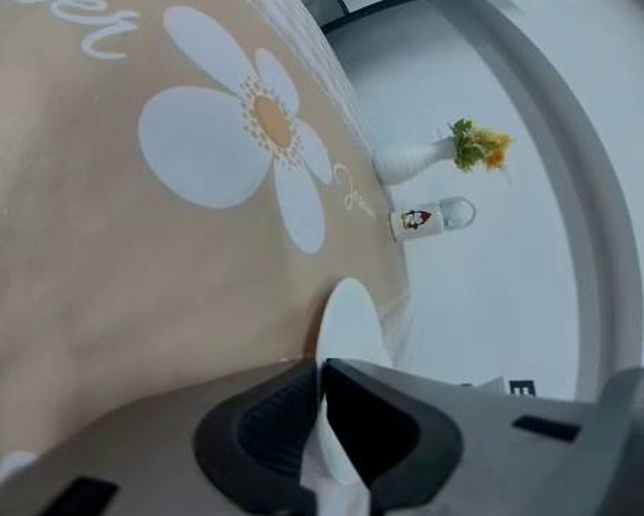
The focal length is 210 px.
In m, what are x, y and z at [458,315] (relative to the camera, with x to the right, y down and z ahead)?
(0.434, 0.184, 0.603)

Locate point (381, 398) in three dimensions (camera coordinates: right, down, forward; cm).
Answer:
(2.1, 5.0, 6.7)

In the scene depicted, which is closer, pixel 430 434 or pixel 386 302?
pixel 430 434

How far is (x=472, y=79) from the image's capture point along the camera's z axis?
60.6 cm

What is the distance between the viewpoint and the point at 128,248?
0.046 m

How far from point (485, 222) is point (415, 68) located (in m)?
0.764

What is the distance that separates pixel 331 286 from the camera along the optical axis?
157 mm

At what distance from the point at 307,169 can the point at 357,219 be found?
11.2cm

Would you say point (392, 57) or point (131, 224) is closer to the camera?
point (131, 224)

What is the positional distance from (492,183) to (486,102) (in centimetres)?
35.9

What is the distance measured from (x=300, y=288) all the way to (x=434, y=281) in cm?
65.4

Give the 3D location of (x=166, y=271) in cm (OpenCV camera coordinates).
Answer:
(-4.7, 0.4, 5.6)

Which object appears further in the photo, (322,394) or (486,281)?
(486,281)

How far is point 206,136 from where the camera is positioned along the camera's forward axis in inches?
2.94

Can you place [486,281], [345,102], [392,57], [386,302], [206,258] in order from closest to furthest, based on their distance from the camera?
[206,258] < [386,302] < [345,102] < [486,281] < [392,57]

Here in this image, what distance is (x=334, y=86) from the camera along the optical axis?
321 mm

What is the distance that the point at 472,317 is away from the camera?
1.911 ft

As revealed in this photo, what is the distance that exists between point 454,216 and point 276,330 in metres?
0.517

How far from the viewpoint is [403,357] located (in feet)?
1.275

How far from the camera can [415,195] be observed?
2.304ft

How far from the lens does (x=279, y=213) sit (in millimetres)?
114

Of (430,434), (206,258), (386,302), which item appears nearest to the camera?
(430,434)

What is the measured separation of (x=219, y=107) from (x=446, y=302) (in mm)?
736
